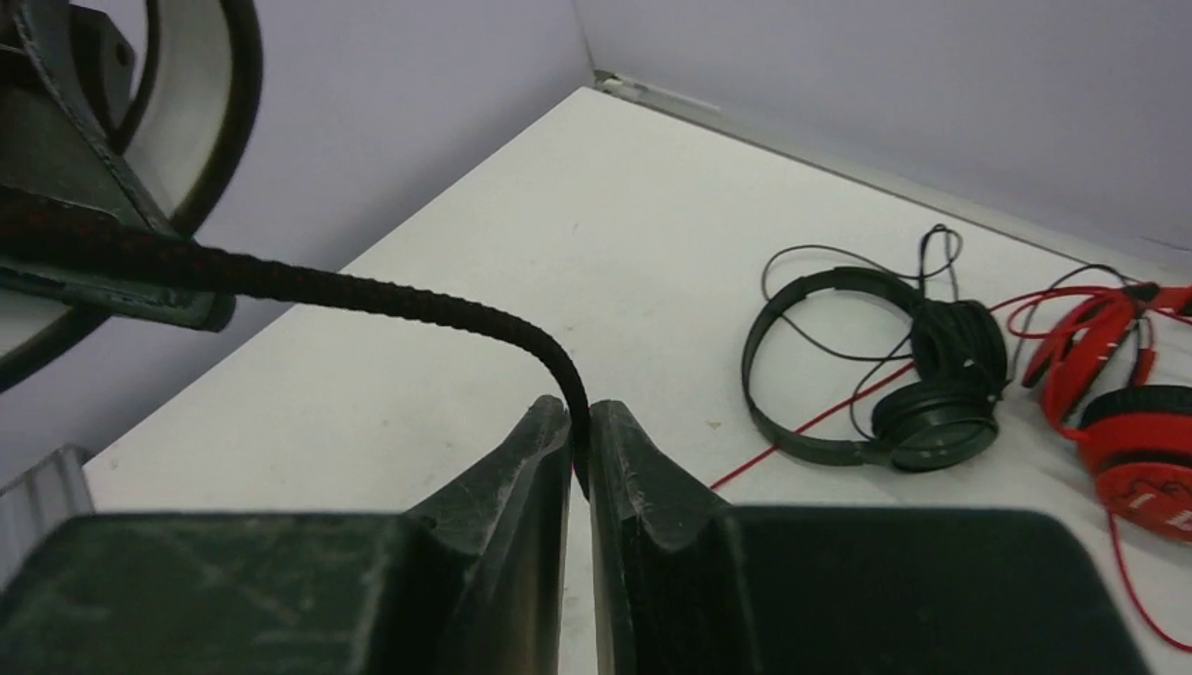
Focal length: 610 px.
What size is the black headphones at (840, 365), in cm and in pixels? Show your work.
Actual span ≈ 17.1 cm
Edge pixels: (743, 358), (1004, 378)
Apparent span = √((1004 - 743)² + (378 - 358)²) = 262 px
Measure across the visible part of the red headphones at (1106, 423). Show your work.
Actual span ≈ 12.6 cm
Edge pixels: (1106, 288), (1106, 506)
Apparent span = 506 - 288 = 218 px
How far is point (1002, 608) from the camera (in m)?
0.03
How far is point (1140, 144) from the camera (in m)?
0.41
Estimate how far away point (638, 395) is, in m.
0.49
